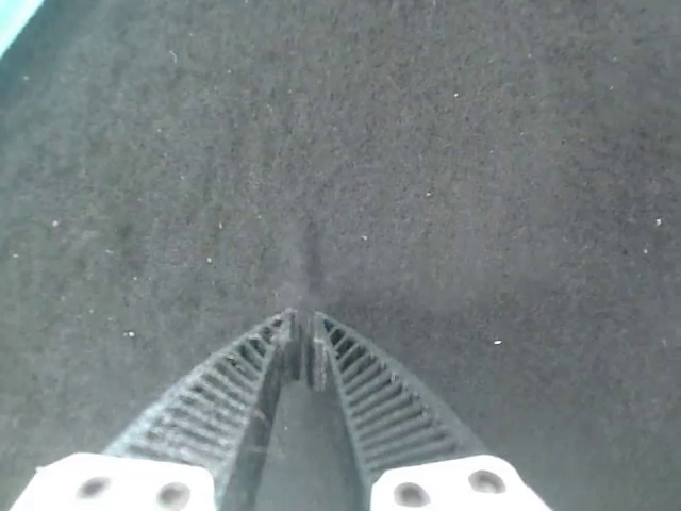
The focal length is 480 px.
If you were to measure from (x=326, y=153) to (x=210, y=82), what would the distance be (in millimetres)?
44

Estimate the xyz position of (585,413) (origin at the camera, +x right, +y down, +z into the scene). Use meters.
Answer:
(0.076, 0.049, 0.146)

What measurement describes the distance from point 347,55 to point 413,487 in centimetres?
12.8

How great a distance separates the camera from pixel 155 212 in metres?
0.153

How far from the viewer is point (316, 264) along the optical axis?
0.150 meters

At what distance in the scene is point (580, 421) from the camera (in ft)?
0.480

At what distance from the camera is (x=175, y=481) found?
72 millimetres

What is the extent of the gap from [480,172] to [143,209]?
10.7 cm

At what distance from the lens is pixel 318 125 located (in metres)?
0.153

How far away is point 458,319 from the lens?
0.490 feet

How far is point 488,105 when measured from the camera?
154mm

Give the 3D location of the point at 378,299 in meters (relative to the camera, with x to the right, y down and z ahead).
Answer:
(0.013, 0.015, 0.149)

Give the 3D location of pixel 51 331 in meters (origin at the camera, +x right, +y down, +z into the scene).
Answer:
(-0.087, 0.024, 0.148)

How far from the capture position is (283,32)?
6.14 inches

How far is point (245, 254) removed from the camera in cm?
15.0

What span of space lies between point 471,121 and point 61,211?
13.3 cm

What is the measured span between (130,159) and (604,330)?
157mm

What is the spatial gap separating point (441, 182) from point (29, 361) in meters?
0.137
